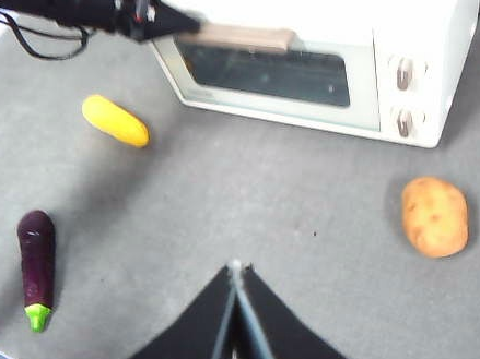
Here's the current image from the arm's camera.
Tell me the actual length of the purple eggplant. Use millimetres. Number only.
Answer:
159
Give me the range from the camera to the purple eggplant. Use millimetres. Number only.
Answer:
619
